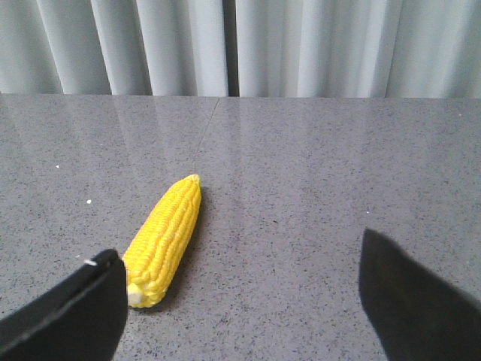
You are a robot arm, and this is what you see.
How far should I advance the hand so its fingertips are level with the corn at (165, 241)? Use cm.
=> 19
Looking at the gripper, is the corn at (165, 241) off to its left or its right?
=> left
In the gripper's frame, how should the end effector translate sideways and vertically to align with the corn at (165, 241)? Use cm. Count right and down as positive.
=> -7, 10
